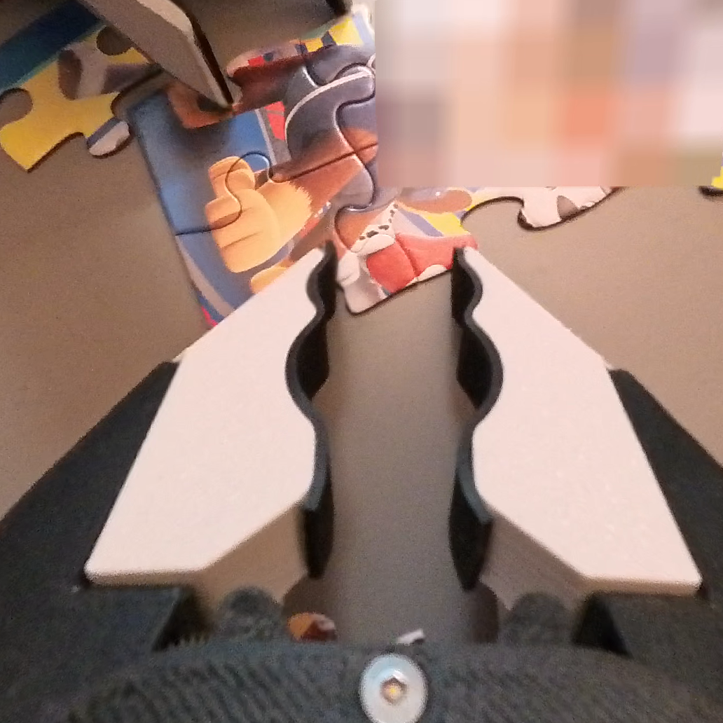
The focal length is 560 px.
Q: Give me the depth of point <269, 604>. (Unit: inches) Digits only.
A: 2.5
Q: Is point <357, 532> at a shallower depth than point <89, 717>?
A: no
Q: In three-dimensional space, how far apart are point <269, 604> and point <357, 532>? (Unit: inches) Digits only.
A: 3.5
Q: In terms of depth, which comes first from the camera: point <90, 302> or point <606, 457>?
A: point <606, 457>
